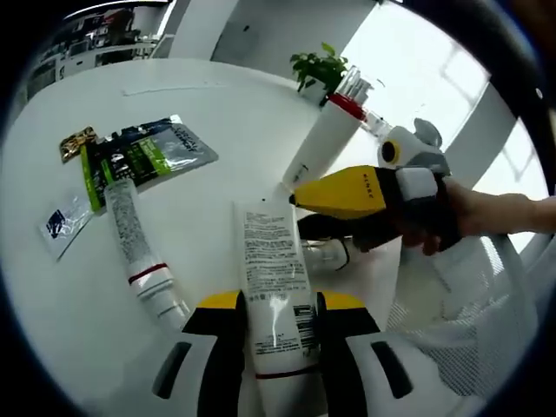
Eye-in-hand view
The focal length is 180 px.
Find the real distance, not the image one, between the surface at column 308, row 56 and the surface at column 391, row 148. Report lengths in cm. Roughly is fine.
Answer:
87
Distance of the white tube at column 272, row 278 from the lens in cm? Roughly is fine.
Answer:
11
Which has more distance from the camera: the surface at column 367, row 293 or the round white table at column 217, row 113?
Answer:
round white table at column 217, row 113
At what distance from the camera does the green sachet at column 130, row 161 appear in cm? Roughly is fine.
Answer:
14
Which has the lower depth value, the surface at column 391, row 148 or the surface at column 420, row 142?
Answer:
surface at column 420, row 142
